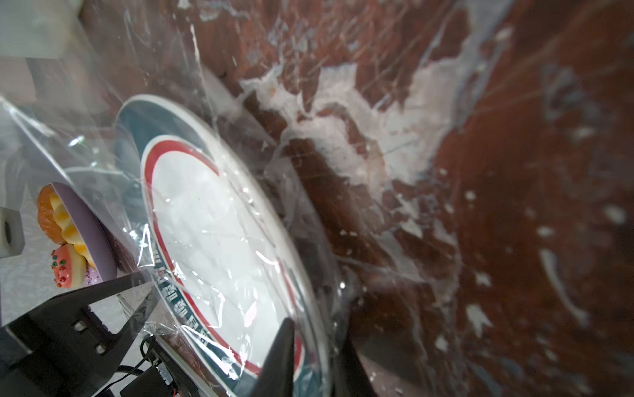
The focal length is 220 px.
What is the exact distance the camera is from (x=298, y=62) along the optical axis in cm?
6.8

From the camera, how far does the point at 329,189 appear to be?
7.6 centimetres

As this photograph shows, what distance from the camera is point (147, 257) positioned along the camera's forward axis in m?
0.186

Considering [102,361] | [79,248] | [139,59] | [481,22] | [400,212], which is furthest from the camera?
[79,248]

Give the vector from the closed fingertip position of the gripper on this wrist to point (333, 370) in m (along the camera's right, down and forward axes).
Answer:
(0.007, -0.001, -0.025)

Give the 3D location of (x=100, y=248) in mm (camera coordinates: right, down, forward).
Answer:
(-331, 72, 353)

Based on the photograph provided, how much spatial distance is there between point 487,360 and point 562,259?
3.4cm

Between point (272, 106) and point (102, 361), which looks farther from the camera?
point (102, 361)

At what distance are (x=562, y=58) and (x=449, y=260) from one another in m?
0.044

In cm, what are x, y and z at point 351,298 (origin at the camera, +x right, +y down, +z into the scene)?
(1.6, 3.5, 8.6)

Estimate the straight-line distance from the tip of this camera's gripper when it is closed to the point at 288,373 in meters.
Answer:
0.028

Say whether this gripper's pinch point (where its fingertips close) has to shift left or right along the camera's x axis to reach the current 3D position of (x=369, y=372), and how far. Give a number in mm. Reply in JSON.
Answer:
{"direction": "right", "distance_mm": 25}

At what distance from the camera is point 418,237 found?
63 millimetres

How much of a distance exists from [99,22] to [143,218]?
0.394ft

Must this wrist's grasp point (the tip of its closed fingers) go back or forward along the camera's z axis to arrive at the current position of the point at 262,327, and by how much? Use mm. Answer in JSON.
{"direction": "forward", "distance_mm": 23}

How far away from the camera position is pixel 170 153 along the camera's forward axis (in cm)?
11.5

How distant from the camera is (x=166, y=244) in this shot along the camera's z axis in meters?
0.163

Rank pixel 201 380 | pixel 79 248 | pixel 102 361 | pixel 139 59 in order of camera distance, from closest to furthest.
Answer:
pixel 139 59 < pixel 102 361 < pixel 201 380 < pixel 79 248

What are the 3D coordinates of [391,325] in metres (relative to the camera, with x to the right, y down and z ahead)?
(0.029, 0.041, 0.079)

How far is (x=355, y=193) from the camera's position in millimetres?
71

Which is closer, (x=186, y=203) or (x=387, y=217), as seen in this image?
(x=387, y=217)

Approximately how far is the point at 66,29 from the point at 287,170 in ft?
0.713

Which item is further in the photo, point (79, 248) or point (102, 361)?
point (79, 248)

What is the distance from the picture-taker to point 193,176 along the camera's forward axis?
4.34 inches

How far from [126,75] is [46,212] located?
40.4 centimetres

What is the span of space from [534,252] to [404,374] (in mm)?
62

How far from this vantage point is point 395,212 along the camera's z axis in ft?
0.213
